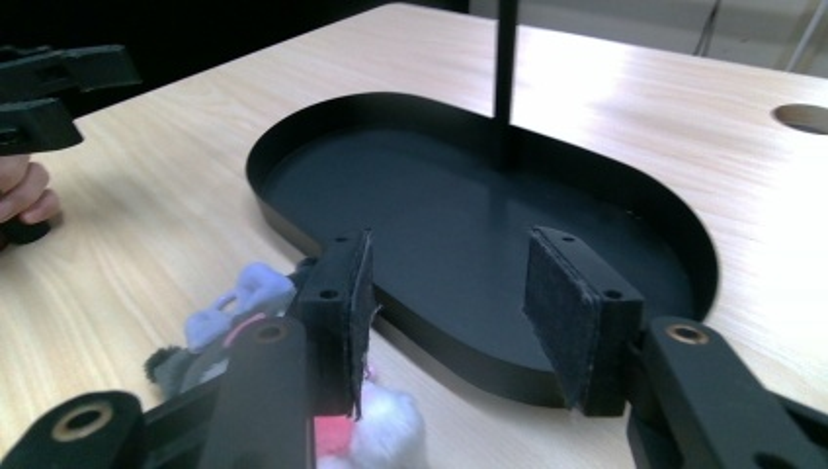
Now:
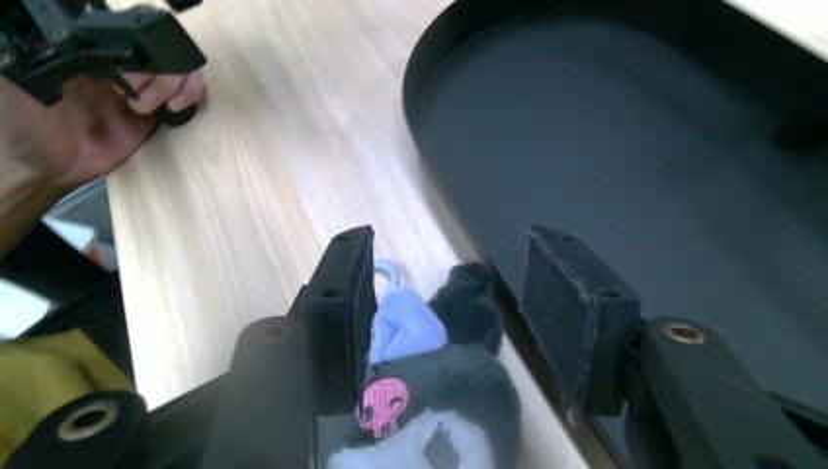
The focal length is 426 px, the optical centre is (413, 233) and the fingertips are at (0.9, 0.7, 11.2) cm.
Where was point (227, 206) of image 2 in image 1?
[86, 289]
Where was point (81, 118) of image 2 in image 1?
out of view
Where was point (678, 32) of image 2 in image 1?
[430, 128]
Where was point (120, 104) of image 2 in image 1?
out of view
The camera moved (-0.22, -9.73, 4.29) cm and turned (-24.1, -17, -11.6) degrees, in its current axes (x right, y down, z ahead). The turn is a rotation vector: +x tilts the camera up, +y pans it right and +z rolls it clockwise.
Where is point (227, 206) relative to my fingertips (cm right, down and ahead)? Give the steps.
In image 1: (86, 289)
Lens distortion: small
Corrected for the turn = (86, 289) rotated by (24.1, 17, 11.6) degrees = (255, 62)
Shift in y = 62 - 206 = -144 px
Pixels from centre = 62 - 233 = -171 px
Depth = (focal length · move down - pixels from centre · move ahead) / shift = (426 · (-9.73) - (-171) · 4.29) / (-144) = (-4144.98 - (-733.59)) / (-144) = -3411.39 / (-144) = 23.7 cm
Right of the camera = (x - centre x) · depth / focal length = (227 - 413) · 23.7 / 426 = -10.3 cm
Down from the camera = (y - centre y) · depth / focal length = (206 - 233) · 23.7 / 426 = -1.5 cm
From the fingertips = (right, down, depth) - fingertips = (-10.3, -1.5, 23.7) - (0.9, 0.7, 11.2) = (-11.2, -2.2, 12.5) cm
Would closing now pinch that exact spot? no
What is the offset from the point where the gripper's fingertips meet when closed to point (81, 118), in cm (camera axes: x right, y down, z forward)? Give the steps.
In image 1: out of view, so can't triangulate
Depth ≈ 24.0 cm
Right of the camera ≈ -18.9 cm
Down from the camera ≈ -6.6 cm
From the fingertips = (right, down, depth) - fingertips = (-18.9, -6.6, 24.0) - (0.9, 0.7, 11.2) = (-19.8, -7.3, 12.8) cm
Would closing now pinch that exact spot? no
